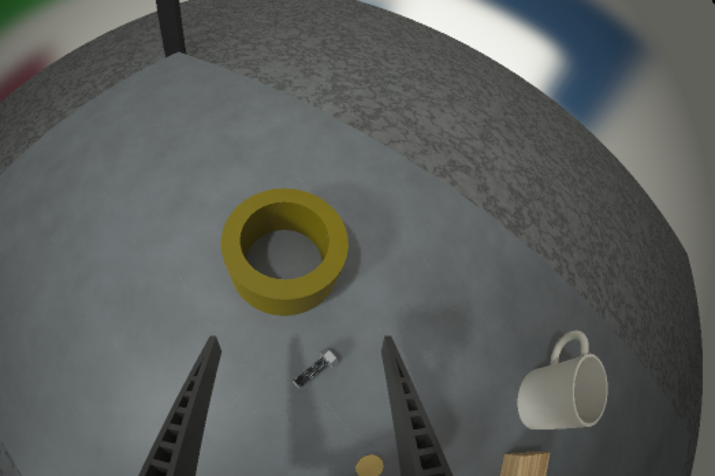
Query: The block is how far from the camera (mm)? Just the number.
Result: 169
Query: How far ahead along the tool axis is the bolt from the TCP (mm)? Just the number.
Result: 44
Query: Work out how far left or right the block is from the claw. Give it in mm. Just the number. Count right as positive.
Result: 212
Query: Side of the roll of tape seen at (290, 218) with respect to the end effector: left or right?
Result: left
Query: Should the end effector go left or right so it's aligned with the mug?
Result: right
